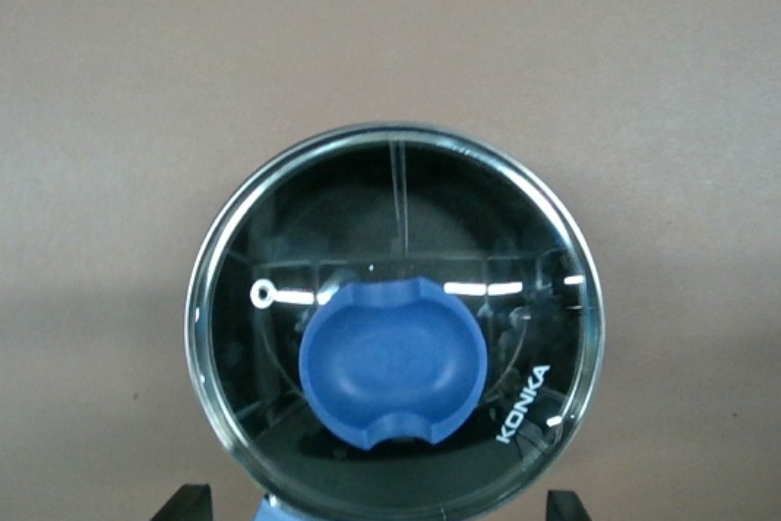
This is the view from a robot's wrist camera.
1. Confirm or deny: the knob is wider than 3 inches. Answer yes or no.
No.
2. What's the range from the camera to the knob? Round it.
Around 8 inches.
